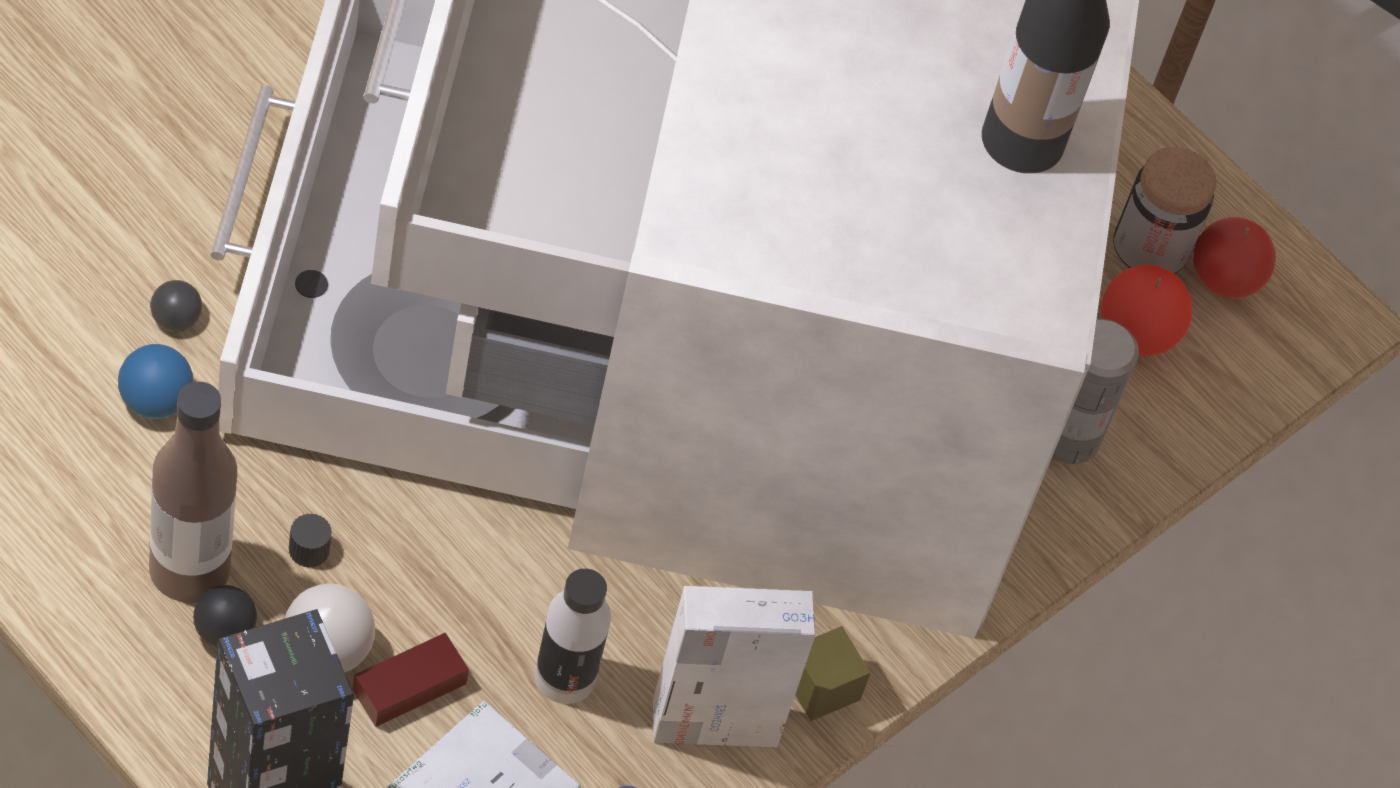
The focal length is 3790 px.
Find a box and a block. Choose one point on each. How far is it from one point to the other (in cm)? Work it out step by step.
Box: pixel (732, 666), depth ~ 269.2 cm
Block: pixel (410, 679), depth ~ 276.0 cm
Difference in the image plane ~ 23.4 cm
Depth difference = 276.0 - 269.2 = 6.8 cm
Straight-line distance = sqrt(difference in the image plane**2 + depth difference**2) = sqrt(23.4**2 + 6.8**2) = 24.4 cm
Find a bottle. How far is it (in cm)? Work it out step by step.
Location: (574, 638)
Edge pixels: (544, 628), (604, 642)
Size in pixels = sqrt((604 - 544)**2 + (642 - 628)**2) = 62 px
Actual size ~ 4.5 cm
Distance from the camera = focal length * actual size / size in pixels = 3790 * 4.5 / 62 = 275.1 cm
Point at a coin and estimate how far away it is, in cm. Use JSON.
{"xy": [311, 283], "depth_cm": 293.8}
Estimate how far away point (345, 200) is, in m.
2.99
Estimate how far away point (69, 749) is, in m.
3.54
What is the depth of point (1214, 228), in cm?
305.3
